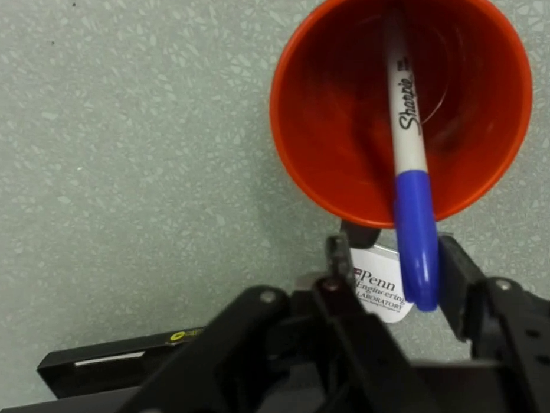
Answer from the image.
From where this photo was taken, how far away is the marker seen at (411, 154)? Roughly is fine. 6 in
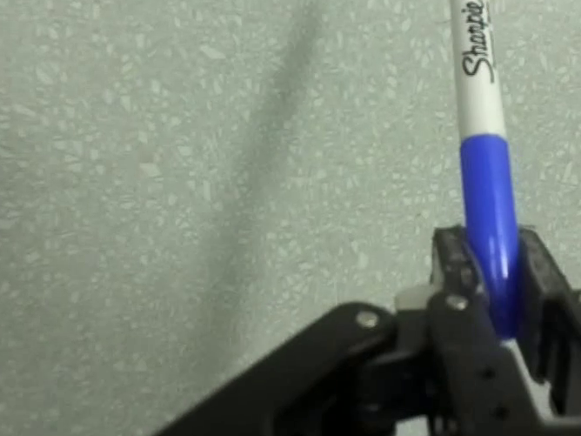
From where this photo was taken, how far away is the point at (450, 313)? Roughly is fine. 5 in
